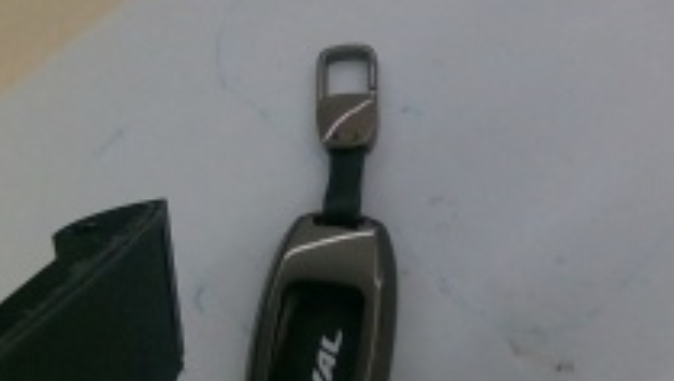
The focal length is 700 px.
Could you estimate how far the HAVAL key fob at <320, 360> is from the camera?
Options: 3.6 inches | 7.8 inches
7.8 inches
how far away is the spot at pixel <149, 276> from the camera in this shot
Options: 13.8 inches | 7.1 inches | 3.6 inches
3.6 inches
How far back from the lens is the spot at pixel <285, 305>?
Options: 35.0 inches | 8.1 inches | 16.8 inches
8.1 inches
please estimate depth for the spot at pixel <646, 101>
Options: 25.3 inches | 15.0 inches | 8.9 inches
8.9 inches
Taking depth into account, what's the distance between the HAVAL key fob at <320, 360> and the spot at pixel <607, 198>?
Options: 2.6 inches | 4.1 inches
4.1 inches
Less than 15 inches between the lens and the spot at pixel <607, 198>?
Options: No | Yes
Yes
